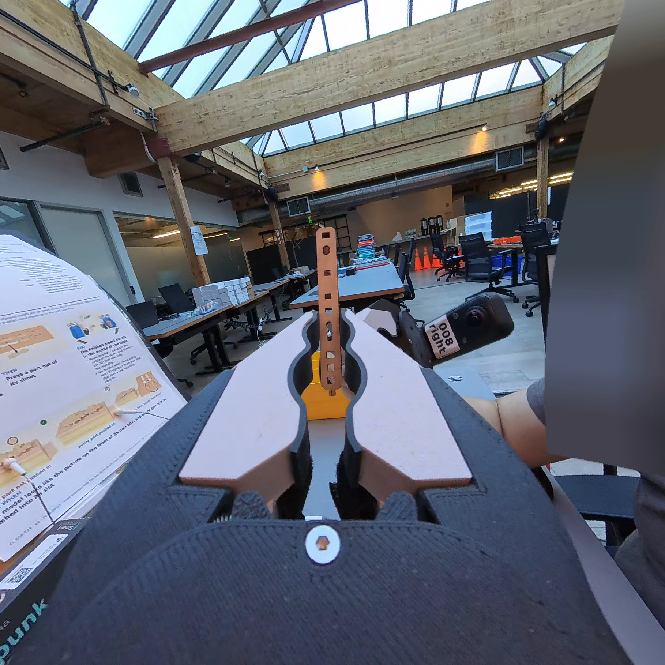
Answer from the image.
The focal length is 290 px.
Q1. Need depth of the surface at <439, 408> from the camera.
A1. 3.2 inches

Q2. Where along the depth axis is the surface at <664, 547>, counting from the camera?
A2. 11.3 inches

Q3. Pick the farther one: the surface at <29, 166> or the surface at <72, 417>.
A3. the surface at <29, 166>

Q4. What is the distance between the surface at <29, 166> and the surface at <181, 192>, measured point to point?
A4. 67.8 inches

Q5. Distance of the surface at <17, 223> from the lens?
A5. 143.9 inches

